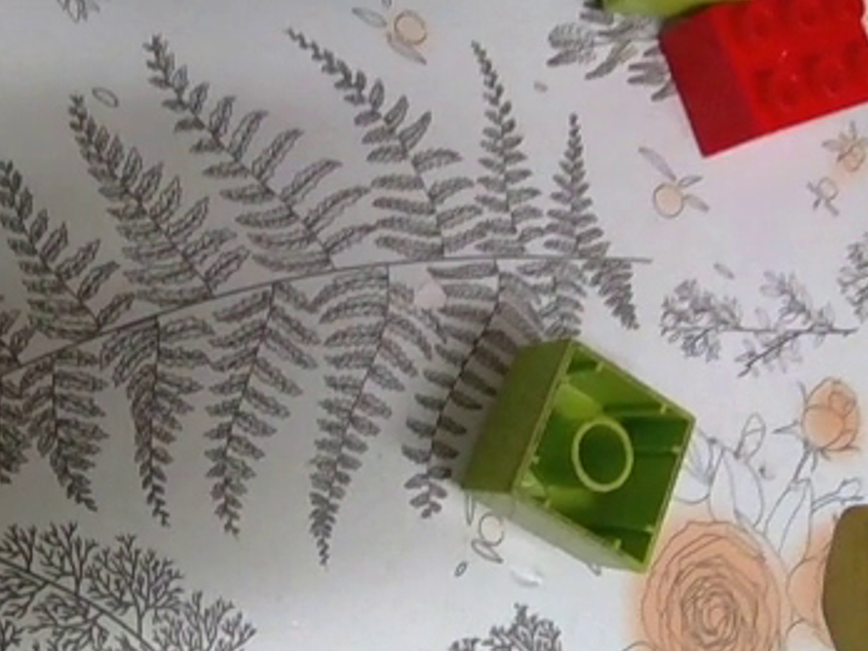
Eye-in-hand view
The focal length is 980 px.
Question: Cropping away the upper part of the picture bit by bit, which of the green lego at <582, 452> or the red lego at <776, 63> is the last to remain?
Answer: the green lego

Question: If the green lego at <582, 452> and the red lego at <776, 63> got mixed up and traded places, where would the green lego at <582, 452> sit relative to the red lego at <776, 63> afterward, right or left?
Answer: right

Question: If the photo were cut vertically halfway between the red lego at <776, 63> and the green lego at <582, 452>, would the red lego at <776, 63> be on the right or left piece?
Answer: right

